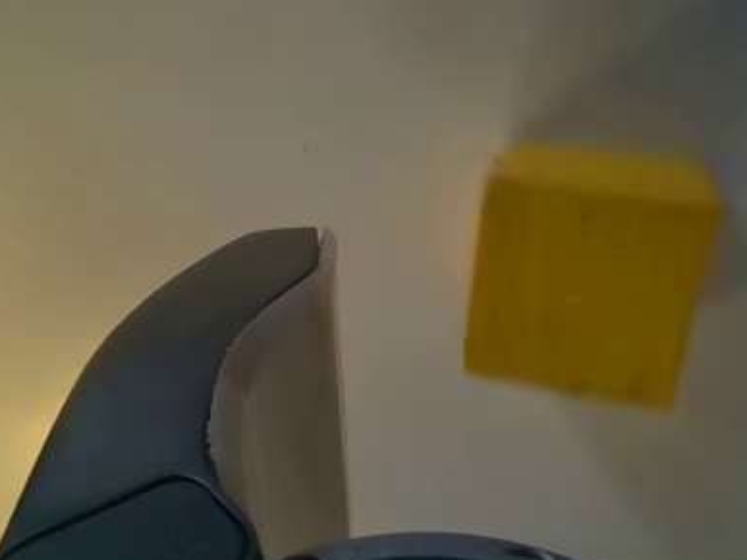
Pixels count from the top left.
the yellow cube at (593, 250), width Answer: Something like 0.038 metres.
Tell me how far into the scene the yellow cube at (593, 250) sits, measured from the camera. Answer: I'd estimate 0.133 metres.
